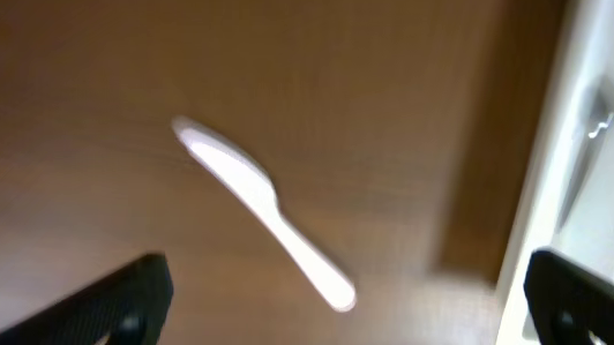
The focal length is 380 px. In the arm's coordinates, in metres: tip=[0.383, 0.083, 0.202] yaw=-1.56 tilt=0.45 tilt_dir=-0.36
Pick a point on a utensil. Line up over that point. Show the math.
Utensil: pixel (219, 156)
Spot straight below the gripper: (305, 170)
Offset right in the picture ≈ -0.066 m
Offset up in the picture ≈ 0.013 m
Picture right, in the arm's axes = (cos(yaw), sin(yaw)) = (cos(-1.56), sin(-1.56)) = (0.011, -1.000)
Picture up, in the arm's axes = (-sin(yaw), cos(yaw)) = (1.000, 0.011)
Move = offset right * picture right + offset up * picture up = -0.066 * (0.011, -1.000) + 0.013 * (1.000, 0.011) = (0.012, 0.066) m
Goal = tip + move = (0.383, 0.083) + (0.012, 0.066) = (0.395, 0.149) m
Length of the move = sqrt(0.012^2 + 0.066^2) = 0.067 m
Lined up before the move (within 0.02 m)? 0.067 >= 0.02, so no
